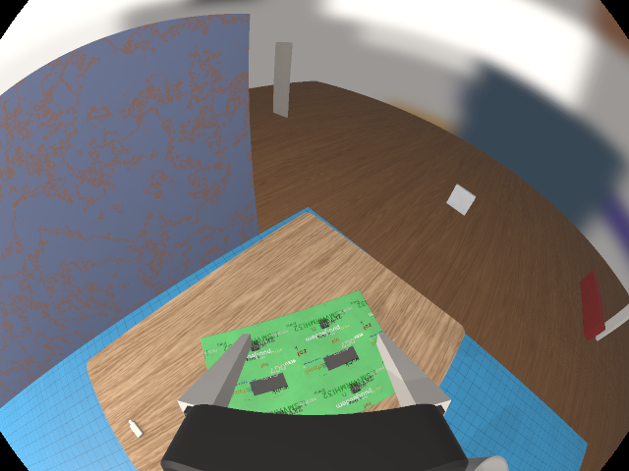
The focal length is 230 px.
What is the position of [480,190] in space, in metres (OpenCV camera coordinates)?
(1.907, -0.515, 2.146)

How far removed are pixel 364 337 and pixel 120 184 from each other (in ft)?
1.881

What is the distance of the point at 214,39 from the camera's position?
1.088 feet

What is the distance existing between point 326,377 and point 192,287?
0.265 m

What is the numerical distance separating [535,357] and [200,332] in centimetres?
189.0

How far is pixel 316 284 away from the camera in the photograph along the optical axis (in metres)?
0.390

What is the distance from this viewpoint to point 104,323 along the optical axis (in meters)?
0.502

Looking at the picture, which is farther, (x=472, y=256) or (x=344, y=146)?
(x=344, y=146)

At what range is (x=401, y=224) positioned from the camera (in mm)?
1589

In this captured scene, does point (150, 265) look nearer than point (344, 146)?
Yes

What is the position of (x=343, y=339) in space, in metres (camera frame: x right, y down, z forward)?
(0.040, 0.143, 0.295)

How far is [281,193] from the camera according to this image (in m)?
1.681

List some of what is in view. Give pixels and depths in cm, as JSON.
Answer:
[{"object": "box", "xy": [310, 361], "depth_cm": 26.9}]

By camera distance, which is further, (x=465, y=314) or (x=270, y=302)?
(x=465, y=314)

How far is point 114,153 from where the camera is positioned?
33.2cm

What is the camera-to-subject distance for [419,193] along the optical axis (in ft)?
6.204

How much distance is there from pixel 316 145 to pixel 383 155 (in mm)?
726

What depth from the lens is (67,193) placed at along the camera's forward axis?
0.911 ft
